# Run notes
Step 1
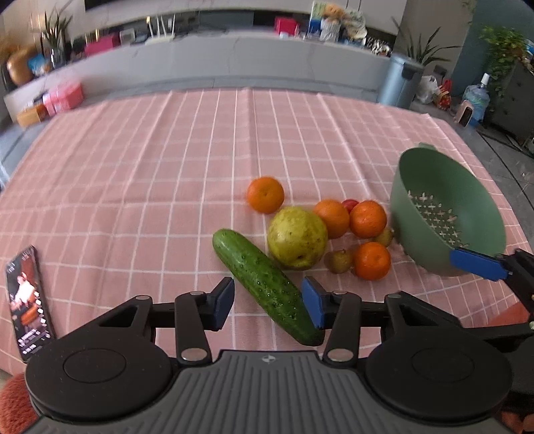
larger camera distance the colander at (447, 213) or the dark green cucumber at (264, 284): the colander
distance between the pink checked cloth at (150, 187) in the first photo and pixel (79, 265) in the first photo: 14.5 cm
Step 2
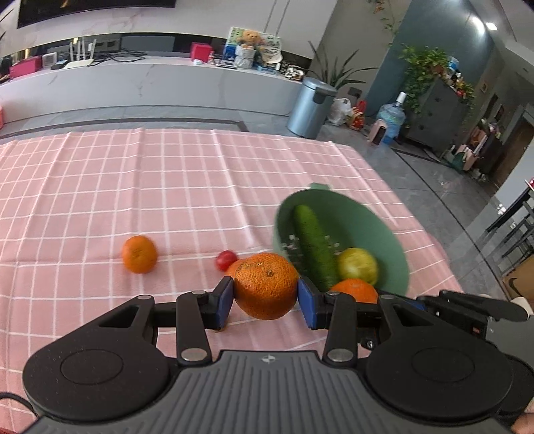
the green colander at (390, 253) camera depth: 33.4 cm
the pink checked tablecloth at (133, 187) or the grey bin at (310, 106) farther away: the grey bin
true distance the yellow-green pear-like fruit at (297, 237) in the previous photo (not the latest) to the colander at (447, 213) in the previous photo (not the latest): 29.2 cm
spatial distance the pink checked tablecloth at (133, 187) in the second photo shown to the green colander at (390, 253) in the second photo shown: 40.9 cm
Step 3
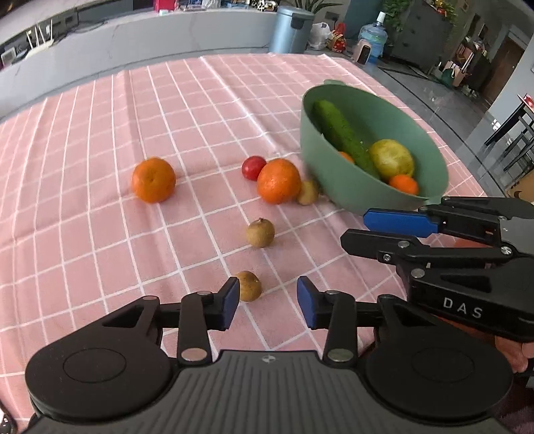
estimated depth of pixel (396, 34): 175.5 cm
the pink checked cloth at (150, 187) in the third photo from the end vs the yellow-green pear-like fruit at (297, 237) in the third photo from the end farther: the pink checked cloth
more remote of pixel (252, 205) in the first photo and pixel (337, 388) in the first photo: pixel (252, 205) in the first photo
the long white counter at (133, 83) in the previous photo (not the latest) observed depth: 123.1 cm
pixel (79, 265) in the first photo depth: 23.4 cm
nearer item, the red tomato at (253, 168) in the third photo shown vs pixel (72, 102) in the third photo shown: the red tomato at (253, 168) in the third photo shown
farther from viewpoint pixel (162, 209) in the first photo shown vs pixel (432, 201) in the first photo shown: pixel (432, 201) in the first photo shown
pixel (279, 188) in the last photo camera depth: 23.1 cm
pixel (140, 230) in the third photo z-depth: 21.5 cm
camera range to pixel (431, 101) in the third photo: 180.7 cm
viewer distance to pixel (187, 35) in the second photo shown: 131.9 cm
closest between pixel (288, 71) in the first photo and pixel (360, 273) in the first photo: pixel (360, 273) in the first photo
